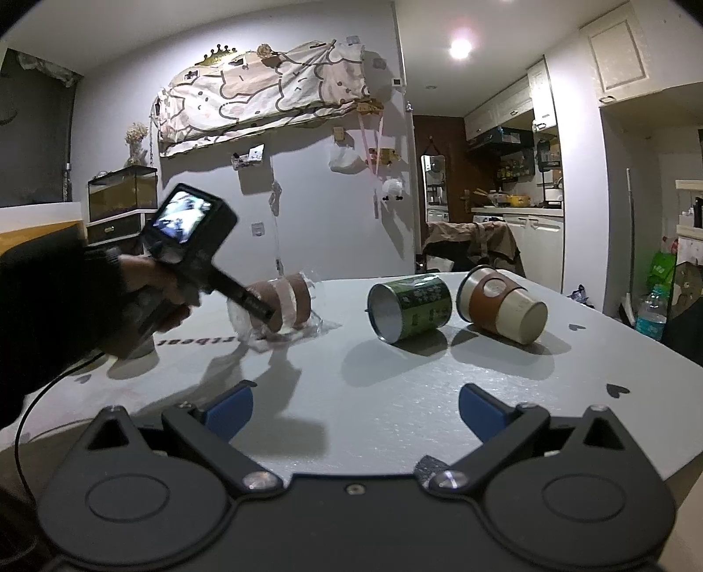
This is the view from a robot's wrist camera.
What is the depth value of the brown-sleeved paper cup seen at [501, 305], in mm? If something is missing from the image, reply "null". -> 349 mm.
So how far away from us is the surface at [168, 145] in this picture, in mm? -> 1136 mm.
What depth would a depth sensor at the camera report for the surface at [608, 179], in mm? -> 1198 mm.
depth check: the green patterned cup vs the surface at [597, 232], which is farther
If something is missing from the image, reply "null". -> The surface at [597, 232].
